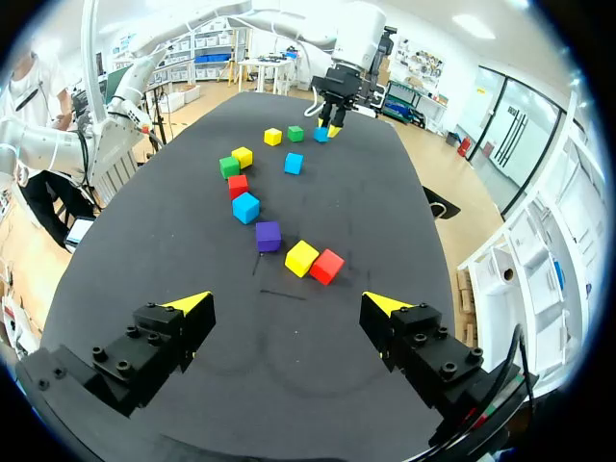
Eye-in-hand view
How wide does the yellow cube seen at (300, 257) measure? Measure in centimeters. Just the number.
3.1
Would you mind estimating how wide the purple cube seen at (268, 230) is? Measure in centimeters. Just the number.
3.1
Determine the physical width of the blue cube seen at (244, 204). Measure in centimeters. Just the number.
4.1
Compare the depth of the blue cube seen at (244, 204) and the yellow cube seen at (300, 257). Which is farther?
blue cube
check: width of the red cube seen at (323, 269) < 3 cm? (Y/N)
N
